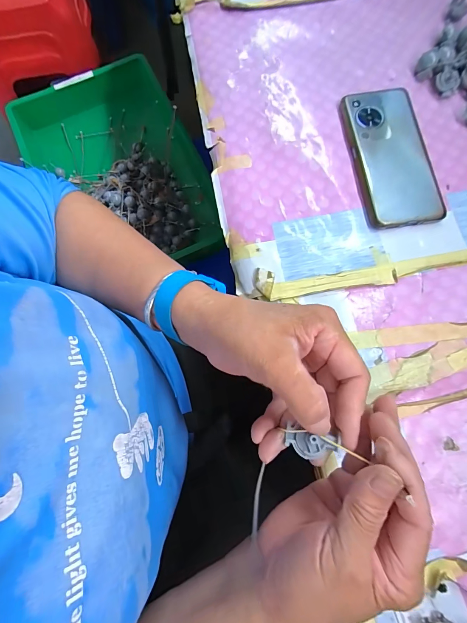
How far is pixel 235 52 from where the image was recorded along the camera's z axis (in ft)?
1.259

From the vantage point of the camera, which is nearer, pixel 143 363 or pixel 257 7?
pixel 143 363

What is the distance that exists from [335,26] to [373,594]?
1.834 feet

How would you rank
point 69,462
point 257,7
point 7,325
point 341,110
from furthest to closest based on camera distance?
point 257,7 → point 341,110 → point 69,462 → point 7,325

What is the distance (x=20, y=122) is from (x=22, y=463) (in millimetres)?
930

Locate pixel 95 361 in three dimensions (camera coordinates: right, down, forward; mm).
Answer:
(-98, 35, 220)

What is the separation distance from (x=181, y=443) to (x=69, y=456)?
0.158 metres

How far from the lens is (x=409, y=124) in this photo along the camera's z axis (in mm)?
352

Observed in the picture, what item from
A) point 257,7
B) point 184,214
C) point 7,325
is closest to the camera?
point 7,325

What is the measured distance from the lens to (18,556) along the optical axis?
16.1cm

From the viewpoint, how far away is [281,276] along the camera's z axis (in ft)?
1.036

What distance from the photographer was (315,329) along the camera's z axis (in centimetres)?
20.0

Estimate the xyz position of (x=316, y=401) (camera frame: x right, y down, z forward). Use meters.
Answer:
(0.049, 0.052, 0.180)

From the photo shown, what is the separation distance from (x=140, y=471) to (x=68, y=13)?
1.005 metres

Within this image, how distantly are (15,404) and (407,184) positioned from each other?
39.1 cm

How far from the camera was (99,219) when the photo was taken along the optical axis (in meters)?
0.284

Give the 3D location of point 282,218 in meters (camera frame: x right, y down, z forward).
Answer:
(0.053, -0.101, 0.335)

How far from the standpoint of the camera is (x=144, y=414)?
0.890 ft

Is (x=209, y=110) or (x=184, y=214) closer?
(x=209, y=110)

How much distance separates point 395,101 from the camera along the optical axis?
1.163 ft

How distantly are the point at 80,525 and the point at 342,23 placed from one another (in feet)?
1.912

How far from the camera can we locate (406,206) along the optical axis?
0.323 meters

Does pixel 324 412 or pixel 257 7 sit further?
pixel 257 7
